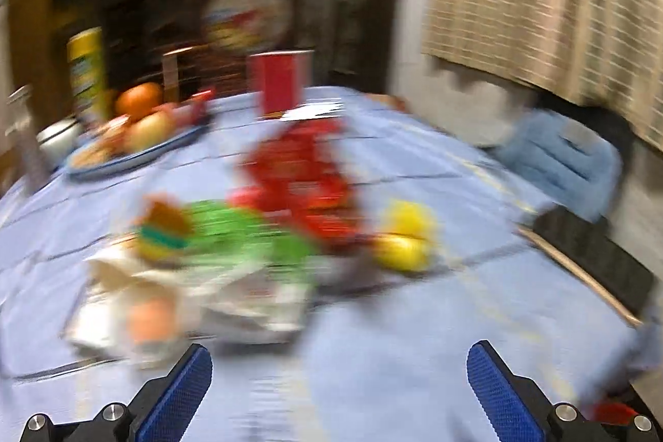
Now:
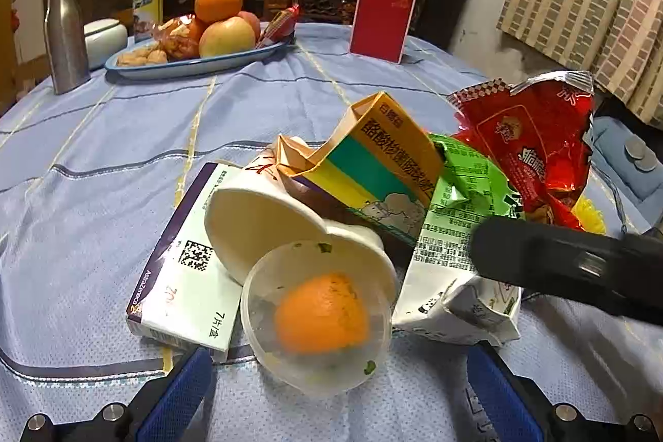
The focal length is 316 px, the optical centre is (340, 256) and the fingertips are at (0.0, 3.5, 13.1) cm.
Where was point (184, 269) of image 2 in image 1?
[94, 309]
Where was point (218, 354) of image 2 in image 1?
[110, 354]
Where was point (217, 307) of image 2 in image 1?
[108, 328]
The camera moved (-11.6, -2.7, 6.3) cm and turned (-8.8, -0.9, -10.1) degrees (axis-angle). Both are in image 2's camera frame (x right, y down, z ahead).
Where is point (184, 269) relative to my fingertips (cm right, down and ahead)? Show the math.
Match in image 1: (94, 309)
Lens distortion: too large to triangulate
Depth by eye ≈ 12.0 cm
Right of the camera ≈ -6.5 cm
Down from the camera ≈ 0.5 cm
From the fingertips = (right, down, depth) - fingertips = (-6.5, 0.5, 12.0) - (0.0, 3.5, 13.1) = (-6.5, -3.0, -1.1) cm
Is that point where the fingertips would close? no
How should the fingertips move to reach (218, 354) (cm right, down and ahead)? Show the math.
Match in image 1: (110, 354)
Lens distortion: too large to triangulate
Depth by eye ≈ 11.2 cm
Right of the camera ≈ -4.7 cm
Down from the camera ≈ 3.8 cm
From the fingertips = (right, down, depth) - fingertips = (-4.7, 3.8, 11.2) - (0.0, 3.5, 13.1) = (-4.7, 0.3, -1.9) cm
Is that point where the fingertips would close? maybe
